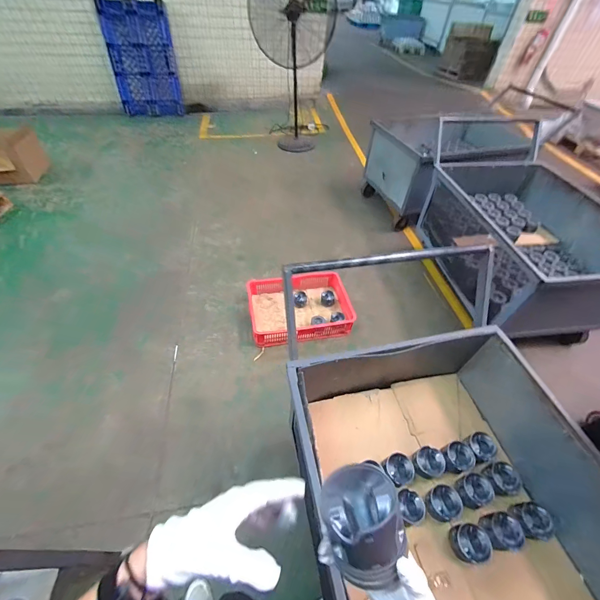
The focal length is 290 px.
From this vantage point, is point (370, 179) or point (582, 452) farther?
point (370, 179)

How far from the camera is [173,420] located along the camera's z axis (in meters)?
1.40

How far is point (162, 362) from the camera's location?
1603mm

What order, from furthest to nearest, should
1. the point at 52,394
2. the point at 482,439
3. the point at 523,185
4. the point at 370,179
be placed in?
the point at 370,179 → the point at 523,185 → the point at 52,394 → the point at 482,439

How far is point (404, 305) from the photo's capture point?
74.37 inches

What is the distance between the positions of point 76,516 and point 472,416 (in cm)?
154.5

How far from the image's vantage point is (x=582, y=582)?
0.80 metres

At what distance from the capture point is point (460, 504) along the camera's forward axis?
0.86m

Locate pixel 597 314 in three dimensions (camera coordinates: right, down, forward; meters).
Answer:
(1.496, 0.073, 1.444)

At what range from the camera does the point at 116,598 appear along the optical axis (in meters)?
0.28

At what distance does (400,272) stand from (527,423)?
1132mm

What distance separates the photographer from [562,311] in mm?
1394

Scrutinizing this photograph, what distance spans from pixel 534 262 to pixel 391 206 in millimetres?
1110

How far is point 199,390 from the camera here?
59.44 inches

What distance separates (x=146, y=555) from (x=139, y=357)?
4.970ft

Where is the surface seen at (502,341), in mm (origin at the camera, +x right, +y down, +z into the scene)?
(698, 145, 992)

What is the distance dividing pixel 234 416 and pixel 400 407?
77.8 centimetres

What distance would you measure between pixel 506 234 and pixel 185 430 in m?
2.13

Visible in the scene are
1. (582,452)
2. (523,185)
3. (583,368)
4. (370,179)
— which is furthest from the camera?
(370,179)

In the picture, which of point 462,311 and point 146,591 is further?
point 462,311

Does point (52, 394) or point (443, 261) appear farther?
point (443, 261)

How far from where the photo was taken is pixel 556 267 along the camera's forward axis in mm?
1661

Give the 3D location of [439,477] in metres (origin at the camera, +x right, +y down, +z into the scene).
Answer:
(0.481, 0.609, 0.987)
